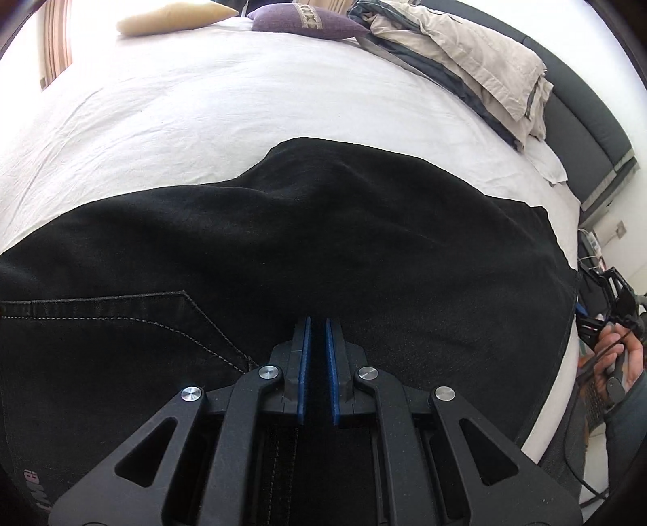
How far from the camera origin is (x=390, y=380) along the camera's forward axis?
6.9cm

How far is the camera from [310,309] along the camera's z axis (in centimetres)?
11.7

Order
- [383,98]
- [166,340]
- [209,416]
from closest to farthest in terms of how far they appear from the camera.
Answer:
[209,416] → [166,340] → [383,98]

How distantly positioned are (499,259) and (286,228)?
183 millimetres

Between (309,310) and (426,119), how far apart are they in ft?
1.470

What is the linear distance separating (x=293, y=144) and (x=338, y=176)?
0.135ft

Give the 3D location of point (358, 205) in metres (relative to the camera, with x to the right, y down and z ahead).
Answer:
(0.023, -0.032, 0.147)

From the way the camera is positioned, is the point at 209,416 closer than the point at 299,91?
Yes

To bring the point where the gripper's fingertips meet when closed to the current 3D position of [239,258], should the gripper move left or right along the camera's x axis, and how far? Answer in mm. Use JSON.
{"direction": "left", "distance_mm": 36}

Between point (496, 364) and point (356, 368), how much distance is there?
131mm

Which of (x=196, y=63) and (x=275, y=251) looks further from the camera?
(x=196, y=63)

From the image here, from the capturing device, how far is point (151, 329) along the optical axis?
9.0cm

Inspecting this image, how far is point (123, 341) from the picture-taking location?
8.2 centimetres

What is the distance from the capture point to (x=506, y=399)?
0.117 meters

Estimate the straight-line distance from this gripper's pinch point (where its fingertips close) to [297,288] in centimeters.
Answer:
2.6

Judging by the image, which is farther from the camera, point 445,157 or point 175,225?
point 445,157

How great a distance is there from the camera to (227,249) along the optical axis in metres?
0.107

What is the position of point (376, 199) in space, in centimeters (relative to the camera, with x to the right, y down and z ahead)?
(3.7, -3.8, 15.5)

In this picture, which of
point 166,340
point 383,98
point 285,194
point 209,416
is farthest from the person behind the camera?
point 383,98

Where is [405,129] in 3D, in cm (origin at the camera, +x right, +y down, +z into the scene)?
(12.9, -19.3, 32.2)

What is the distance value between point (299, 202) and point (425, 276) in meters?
0.091

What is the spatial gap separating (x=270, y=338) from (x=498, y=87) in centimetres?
100.6

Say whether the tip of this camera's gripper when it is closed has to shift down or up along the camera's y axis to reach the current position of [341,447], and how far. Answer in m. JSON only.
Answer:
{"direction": "down", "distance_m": 0.053}

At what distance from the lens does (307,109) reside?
0.850 feet

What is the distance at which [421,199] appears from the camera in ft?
0.568

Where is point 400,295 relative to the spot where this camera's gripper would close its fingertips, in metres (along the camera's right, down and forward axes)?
(0.047, -0.013, 0.007)

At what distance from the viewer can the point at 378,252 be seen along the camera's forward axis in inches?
5.62
